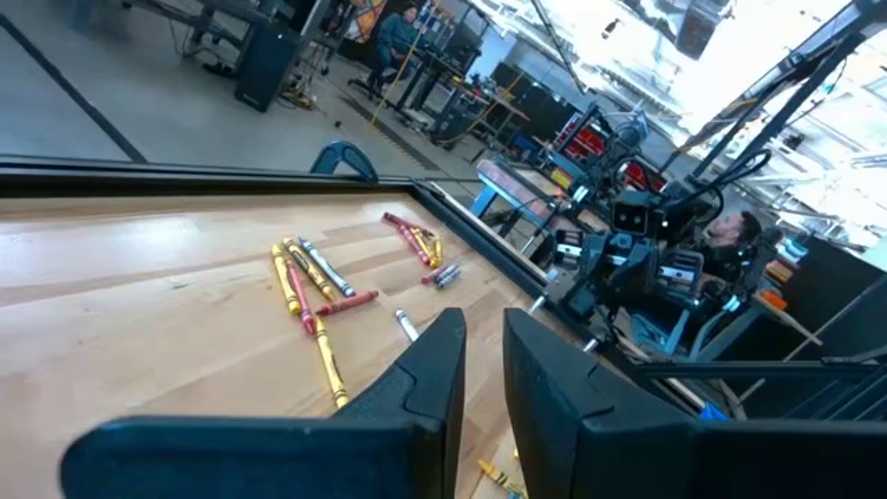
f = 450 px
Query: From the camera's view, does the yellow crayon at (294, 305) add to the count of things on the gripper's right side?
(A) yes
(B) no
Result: B
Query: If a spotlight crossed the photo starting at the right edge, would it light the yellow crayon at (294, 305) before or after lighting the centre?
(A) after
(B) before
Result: A
